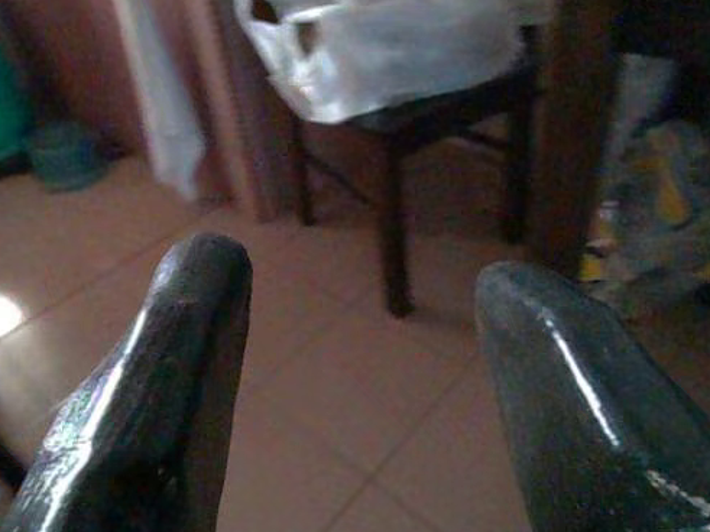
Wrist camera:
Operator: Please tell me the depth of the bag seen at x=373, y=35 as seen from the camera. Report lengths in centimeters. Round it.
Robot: I'd estimate 90 cm.
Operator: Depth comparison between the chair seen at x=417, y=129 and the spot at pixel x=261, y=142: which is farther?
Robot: The spot at pixel x=261, y=142 is further.
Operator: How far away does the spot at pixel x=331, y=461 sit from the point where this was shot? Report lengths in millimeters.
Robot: That's 963 mm.
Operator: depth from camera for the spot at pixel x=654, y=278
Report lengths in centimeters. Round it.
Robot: Close to 103 cm.
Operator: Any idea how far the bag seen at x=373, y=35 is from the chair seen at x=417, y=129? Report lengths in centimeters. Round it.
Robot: Roughly 16 cm.
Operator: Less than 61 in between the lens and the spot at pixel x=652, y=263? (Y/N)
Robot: Y
